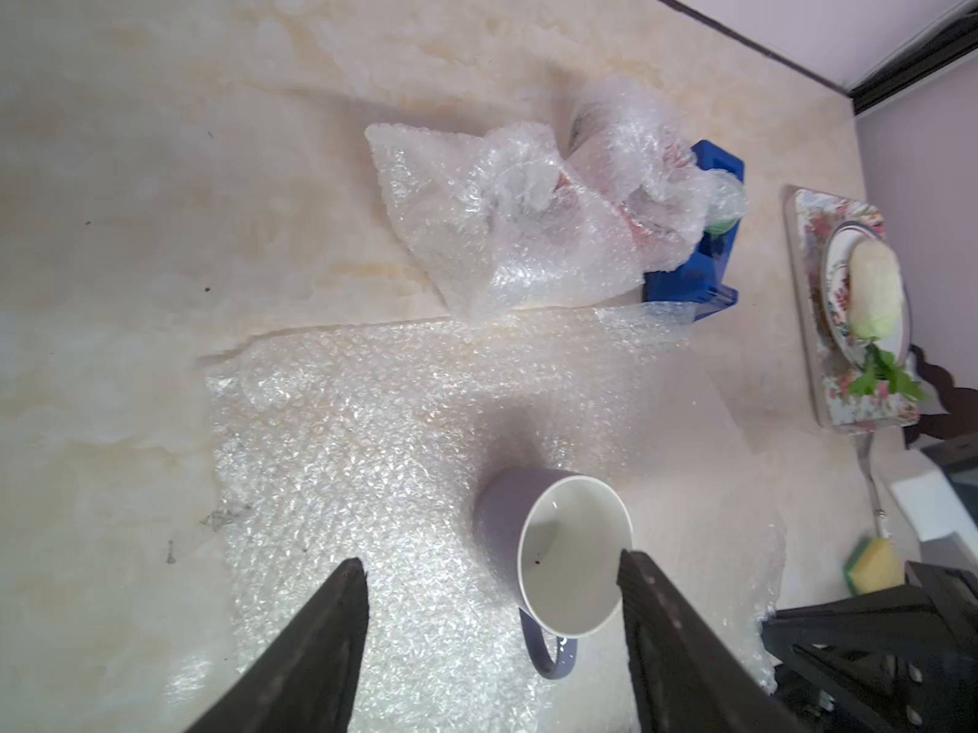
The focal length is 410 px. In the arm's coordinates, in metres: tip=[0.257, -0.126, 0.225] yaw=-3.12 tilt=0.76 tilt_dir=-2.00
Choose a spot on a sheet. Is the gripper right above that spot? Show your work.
Sheet: pixel (375, 457)
Spot straight below the gripper: (371, 491)
Offset right in the image: about 0.001 m
Offset up in the image: about 0.022 m
Image right, in the arm's axes = (cos(yaw), sin(yaw)) = (cos(-3.12), sin(-3.12)) = (-1.000, -0.022)
Image up, in the arm's axes = (-sin(yaw), cos(yaw)) = (0.022, -1.000)
Move = offset right * image right + offset up * image up = 0.001 * (-1.000, -0.022) + 0.022 * (0.022, -1.000) = (-0.001, -0.022) m
Goal = tip + move = (0.257, -0.126) + (-0.001, -0.022) = (0.256, -0.148) m
Distance to move = sqrt((-0.001)^2 + (-0.022)^2) = 0.022 m
Lined up (within 0.02 m)? 0.022 >= 0.02, so no
